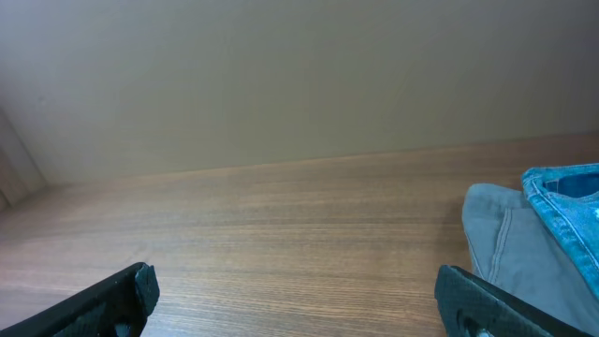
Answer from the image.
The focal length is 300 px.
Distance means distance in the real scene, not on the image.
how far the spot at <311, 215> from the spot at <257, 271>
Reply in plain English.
About 12.4 cm apart.
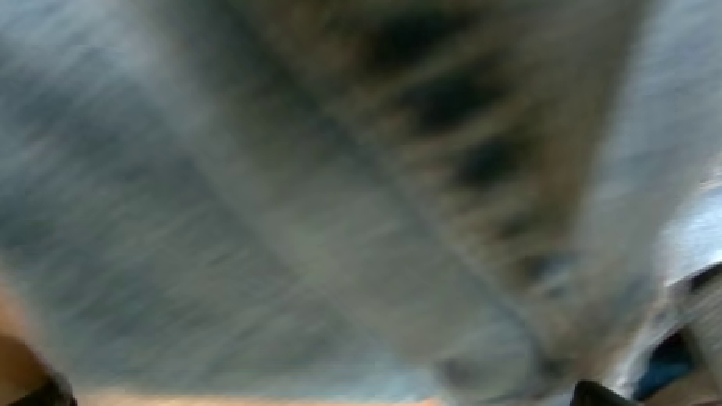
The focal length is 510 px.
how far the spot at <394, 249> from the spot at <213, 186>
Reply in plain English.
About 4.3 cm apart.
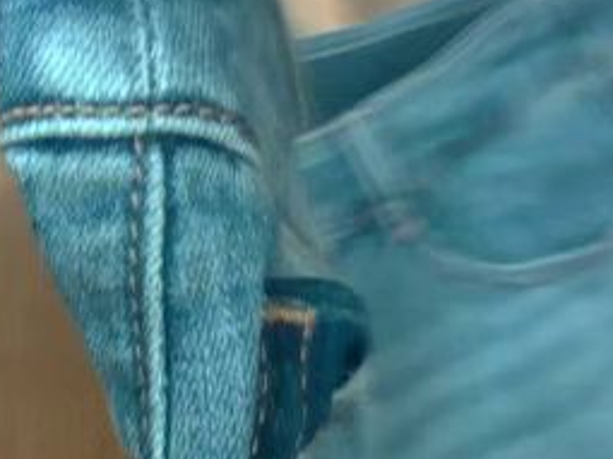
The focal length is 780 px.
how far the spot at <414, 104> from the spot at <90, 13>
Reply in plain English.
About 24.0 cm apart.
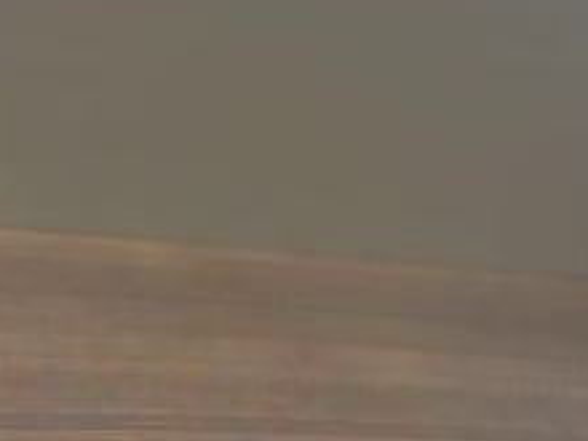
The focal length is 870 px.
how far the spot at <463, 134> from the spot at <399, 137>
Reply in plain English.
About 4.8 cm apart.
